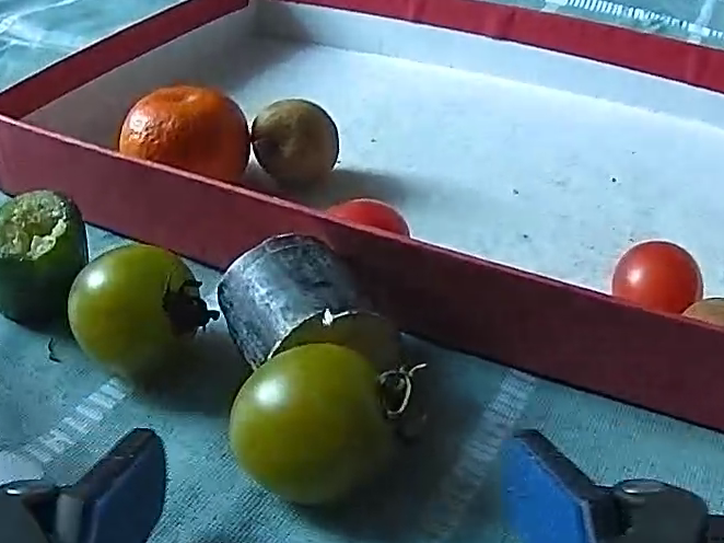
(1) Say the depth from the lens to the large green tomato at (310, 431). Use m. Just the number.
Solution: 0.162
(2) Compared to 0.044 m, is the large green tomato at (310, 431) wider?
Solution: no
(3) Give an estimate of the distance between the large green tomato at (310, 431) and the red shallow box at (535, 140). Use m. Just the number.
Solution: 0.191
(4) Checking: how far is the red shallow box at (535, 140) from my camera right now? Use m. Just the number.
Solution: 0.314
